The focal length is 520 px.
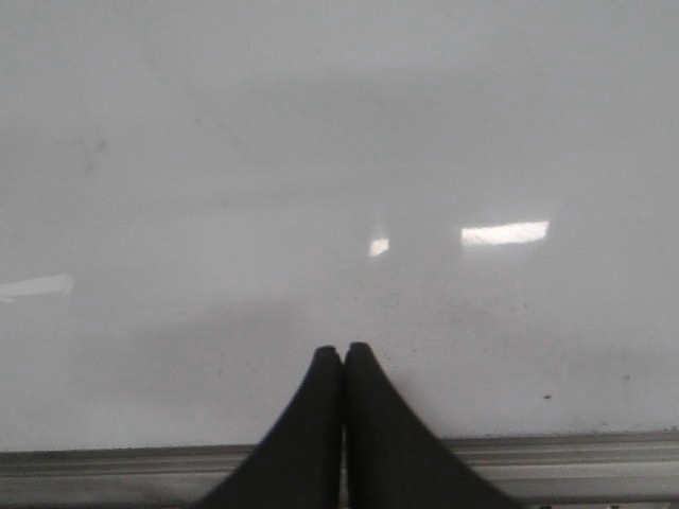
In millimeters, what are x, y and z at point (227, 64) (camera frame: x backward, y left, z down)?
(-171, 38, -59)

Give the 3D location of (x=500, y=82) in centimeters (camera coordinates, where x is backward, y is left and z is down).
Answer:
(-15.8, -4.7, -4.9)

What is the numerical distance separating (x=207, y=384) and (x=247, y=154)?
0.266 ft

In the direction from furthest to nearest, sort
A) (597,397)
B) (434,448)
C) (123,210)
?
(123,210), (597,397), (434,448)

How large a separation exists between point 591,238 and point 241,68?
0.401ft

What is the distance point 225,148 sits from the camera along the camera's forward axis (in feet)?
0.572

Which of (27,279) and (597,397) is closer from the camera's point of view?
(597,397)

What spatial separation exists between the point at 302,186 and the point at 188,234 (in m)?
0.044

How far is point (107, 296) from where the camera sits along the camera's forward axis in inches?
7.28

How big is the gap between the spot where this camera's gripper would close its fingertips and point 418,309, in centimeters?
5.7

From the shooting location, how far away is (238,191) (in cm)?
17.5

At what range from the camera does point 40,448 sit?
0.638 ft

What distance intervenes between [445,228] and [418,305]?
26 millimetres

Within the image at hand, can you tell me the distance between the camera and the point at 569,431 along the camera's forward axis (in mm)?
163

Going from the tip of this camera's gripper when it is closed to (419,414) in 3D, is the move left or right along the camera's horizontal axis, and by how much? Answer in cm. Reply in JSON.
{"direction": "right", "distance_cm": 2.4}

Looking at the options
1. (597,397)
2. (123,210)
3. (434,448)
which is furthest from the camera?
(123,210)

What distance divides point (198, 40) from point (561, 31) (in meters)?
0.113

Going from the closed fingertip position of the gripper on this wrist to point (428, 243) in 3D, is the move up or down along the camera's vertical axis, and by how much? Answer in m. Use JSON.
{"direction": "up", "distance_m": 0.032}

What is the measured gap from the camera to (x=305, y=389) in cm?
9.2

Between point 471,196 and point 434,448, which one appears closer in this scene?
point 434,448

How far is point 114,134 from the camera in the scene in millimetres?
179

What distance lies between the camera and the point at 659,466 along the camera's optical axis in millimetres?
155

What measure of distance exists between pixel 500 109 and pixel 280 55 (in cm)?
7.1

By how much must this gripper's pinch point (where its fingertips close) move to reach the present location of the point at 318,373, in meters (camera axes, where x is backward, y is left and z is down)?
(0.019, 0.005, -0.007)

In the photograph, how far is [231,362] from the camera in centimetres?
18.0

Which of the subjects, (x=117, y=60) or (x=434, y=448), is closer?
(x=434, y=448)

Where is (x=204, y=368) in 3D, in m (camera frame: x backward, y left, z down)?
(-0.182, 0.049, 0.044)
